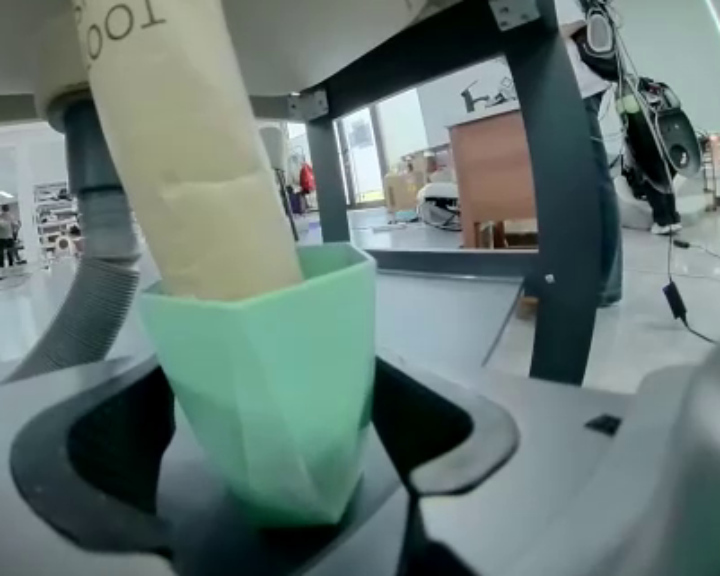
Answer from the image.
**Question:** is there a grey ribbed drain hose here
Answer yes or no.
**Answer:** Yes

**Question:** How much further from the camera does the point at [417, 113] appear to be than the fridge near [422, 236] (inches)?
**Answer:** I can't see the fridge here.

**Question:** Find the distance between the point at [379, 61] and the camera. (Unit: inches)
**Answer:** Estimated at 11.8 in.

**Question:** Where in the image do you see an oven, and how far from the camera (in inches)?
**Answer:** This photo doesn't show any oven.

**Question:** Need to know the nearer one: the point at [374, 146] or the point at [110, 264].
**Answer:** Pretty sure it's the point at [110, 264].

